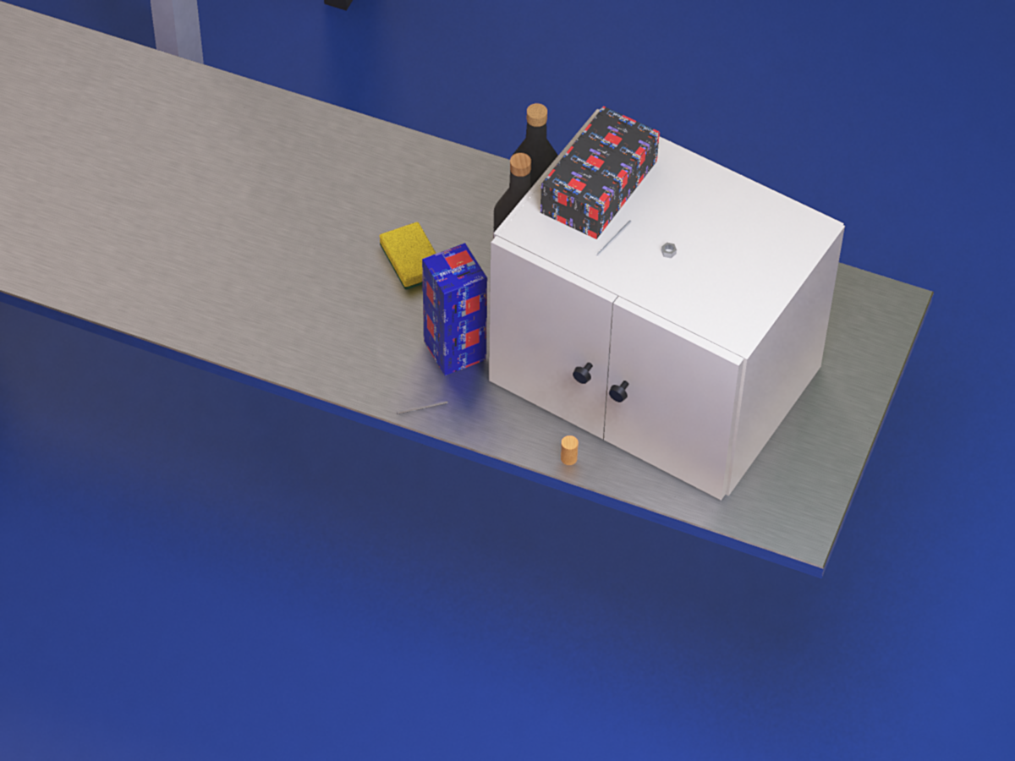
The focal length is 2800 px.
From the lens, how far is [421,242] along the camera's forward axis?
430.4cm

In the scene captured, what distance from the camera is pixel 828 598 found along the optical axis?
4.792 meters

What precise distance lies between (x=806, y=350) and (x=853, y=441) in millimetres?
160

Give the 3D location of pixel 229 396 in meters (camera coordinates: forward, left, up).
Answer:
(5.032, 0.500, -0.028)

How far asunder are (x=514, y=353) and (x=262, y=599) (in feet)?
3.001

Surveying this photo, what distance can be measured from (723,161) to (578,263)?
154.5cm

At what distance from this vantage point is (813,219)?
155.33 inches

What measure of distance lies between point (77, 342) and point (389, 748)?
1.023 m

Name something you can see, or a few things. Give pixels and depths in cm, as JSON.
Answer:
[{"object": "box", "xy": [454, 309], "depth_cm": 406.4}]

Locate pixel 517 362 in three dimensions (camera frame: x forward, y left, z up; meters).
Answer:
(4.095, -0.014, 0.027)

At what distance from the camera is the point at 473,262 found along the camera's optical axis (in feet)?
13.316

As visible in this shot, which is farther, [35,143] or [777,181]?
[777,181]

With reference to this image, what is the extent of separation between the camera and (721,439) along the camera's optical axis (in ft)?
12.920

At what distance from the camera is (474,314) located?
4.097 metres

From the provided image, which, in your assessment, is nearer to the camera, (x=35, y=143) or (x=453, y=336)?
(x=453, y=336)

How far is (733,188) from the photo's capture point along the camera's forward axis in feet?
13.049

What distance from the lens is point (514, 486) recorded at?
492.2 centimetres

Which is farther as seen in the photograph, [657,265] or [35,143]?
[35,143]
